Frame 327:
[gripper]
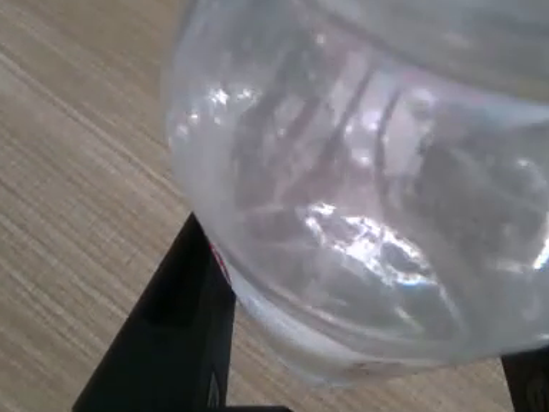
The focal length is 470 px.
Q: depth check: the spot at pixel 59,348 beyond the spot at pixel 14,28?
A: no
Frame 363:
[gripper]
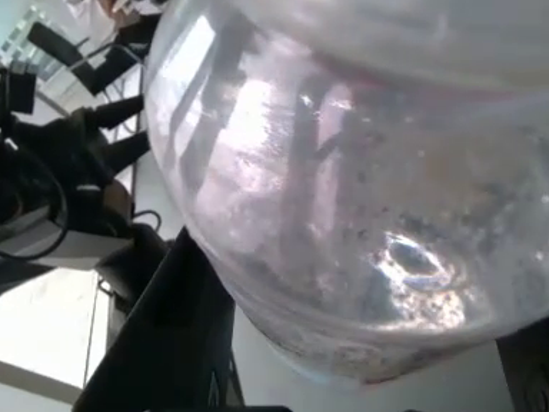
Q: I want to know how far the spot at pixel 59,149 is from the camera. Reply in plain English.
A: 21.2 in, roughly.
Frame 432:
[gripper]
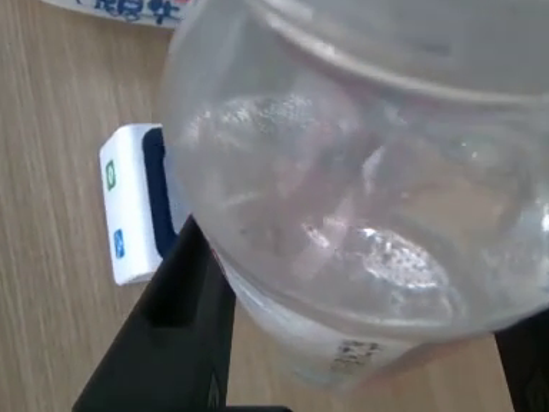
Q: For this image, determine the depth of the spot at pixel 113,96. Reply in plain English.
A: 14.0 in.
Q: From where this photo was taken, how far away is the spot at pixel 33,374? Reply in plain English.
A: About 11.4 in.
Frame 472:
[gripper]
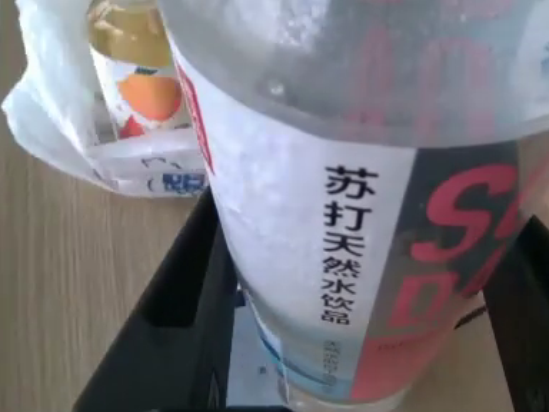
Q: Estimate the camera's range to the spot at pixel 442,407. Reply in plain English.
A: Its depth is about 13.2 in.
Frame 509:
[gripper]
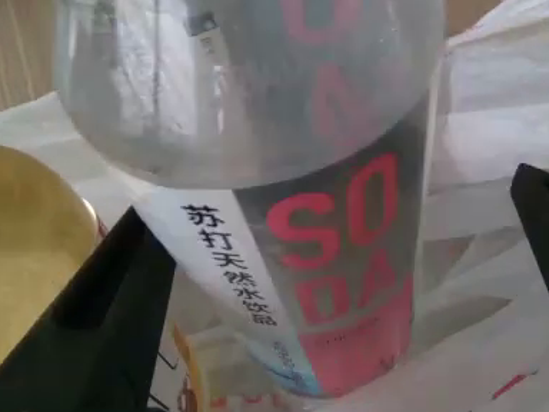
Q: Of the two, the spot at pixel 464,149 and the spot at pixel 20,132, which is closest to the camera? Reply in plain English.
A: the spot at pixel 464,149
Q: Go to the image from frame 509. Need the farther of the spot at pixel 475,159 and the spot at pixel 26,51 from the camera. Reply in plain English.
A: The spot at pixel 26,51.
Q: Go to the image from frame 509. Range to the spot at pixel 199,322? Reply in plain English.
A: The camera is 8.3 in from the spot at pixel 199,322.
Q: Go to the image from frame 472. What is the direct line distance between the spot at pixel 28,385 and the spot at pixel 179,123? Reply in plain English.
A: Estimated: 7.9 in.
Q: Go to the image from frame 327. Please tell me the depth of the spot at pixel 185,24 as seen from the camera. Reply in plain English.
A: It's 9.6 in away.
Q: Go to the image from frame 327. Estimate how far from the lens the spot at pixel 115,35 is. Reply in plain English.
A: Estimated at 9.5 in.
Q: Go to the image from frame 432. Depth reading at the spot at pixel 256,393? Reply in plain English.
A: Somewhere near 13.7 in.
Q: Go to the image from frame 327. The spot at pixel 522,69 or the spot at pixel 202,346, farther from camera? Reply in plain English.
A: The spot at pixel 522,69.
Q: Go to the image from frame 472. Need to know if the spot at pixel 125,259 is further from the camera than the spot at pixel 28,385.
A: yes
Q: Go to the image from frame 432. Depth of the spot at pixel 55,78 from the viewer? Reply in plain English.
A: It's about 13.3 in away.
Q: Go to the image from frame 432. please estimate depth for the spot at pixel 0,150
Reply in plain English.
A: The depth is 12.2 in.
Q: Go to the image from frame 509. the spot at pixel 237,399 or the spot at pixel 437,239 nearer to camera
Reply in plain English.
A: I'd say the spot at pixel 237,399.
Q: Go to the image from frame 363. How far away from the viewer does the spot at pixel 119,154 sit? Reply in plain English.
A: The spot at pixel 119,154 sits about 22.4 in away.
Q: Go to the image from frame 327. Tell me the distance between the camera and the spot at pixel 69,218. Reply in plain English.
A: Looks like 8.1 in.
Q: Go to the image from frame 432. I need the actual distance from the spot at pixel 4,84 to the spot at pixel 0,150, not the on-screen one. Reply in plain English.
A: That's roughly 1.8 in.
